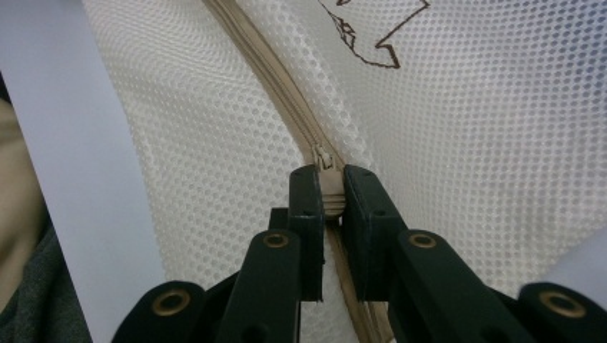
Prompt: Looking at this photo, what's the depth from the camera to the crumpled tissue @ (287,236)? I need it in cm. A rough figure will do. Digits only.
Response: Can't see any crumpled tissue

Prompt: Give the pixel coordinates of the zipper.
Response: (279,79)

